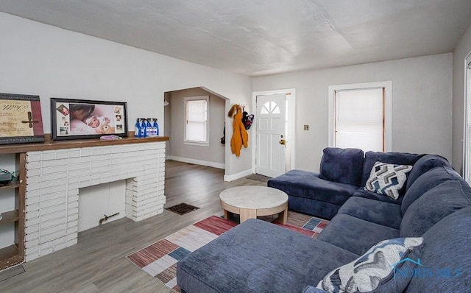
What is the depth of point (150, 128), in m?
3.572
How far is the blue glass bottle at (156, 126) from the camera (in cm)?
368.4
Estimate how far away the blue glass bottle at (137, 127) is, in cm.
349.6
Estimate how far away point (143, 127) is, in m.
3.522
